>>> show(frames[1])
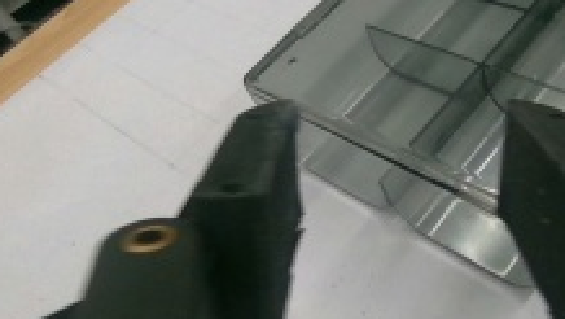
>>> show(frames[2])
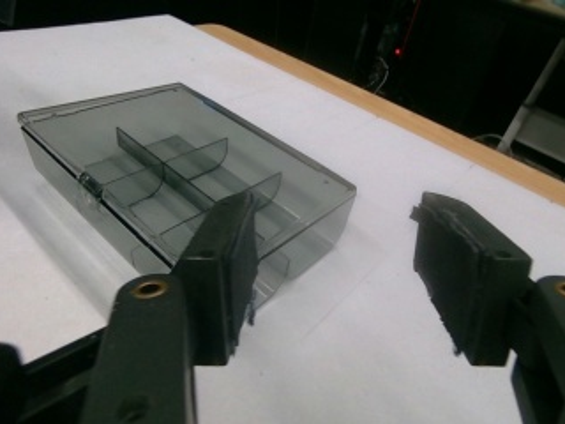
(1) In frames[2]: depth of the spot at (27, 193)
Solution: 10.6 inches
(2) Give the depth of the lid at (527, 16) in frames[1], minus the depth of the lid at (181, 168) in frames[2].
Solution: -2.7 inches
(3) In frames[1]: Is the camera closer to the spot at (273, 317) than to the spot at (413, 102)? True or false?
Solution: true
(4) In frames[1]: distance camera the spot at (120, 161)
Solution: 11.4 inches
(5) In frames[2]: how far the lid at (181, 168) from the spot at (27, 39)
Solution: 13.1 inches
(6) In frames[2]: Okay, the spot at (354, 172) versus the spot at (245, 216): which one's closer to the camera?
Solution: the spot at (245, 216)
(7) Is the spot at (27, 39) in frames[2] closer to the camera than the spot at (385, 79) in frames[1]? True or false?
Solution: false
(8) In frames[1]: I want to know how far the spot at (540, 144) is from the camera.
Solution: 3.4 inches
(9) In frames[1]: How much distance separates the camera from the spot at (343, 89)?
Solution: 9.8 inches
